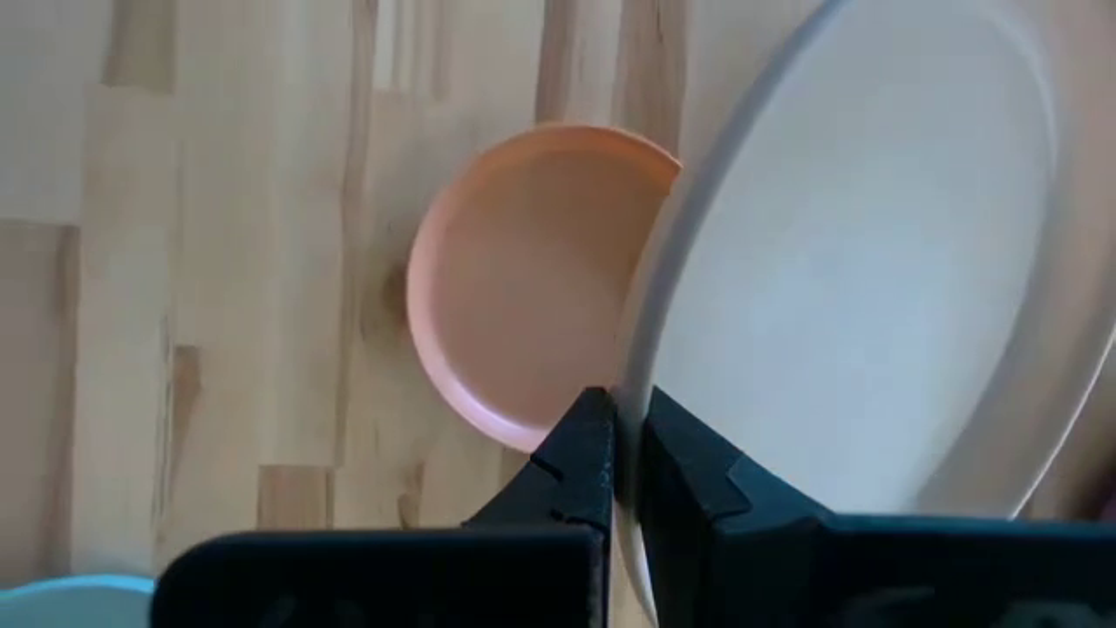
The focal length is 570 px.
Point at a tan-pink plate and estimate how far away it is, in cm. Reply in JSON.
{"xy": [525, 281], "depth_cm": 32.9}
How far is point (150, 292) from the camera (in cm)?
28.9
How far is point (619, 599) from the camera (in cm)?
36.3
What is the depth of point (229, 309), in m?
0.298
